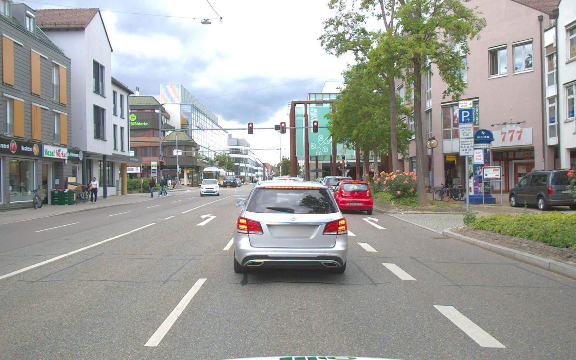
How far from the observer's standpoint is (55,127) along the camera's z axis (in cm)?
2938

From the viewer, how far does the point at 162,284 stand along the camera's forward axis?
22.9ft

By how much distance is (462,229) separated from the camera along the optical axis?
45.3ft

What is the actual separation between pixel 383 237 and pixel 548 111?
26856 millimetres

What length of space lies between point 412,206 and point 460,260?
1421 centimetres

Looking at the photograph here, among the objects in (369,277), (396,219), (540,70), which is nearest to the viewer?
(369,277)

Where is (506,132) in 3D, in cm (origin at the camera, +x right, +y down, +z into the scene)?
(1609, -321, 3639)

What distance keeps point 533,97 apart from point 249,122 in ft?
78.5

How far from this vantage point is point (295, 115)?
7592 centimetres

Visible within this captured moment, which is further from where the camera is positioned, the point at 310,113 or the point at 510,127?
the point at 310,113

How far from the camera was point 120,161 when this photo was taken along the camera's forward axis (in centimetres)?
4710

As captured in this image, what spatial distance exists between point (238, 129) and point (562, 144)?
27.1 m

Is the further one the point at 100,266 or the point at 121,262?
the point at 121,262

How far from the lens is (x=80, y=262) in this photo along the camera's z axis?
8.77m

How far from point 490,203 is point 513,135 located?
452 inches

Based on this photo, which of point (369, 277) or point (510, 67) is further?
point (510, 67)

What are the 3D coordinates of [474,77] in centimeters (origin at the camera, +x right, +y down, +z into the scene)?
(1438, -750, 3830)

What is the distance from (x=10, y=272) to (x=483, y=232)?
10514mm

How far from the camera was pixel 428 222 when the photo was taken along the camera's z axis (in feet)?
57.1

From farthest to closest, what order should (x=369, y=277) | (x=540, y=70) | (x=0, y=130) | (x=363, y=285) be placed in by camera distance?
(x=540, y=70)
(x=0, y=130)
(x=369, y=277)
(x=363, y=285)

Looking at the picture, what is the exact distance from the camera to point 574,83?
29359mm

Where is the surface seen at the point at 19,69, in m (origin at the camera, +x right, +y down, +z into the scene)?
(-14.20, -5.32, 25.14)

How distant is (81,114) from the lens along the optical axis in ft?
112
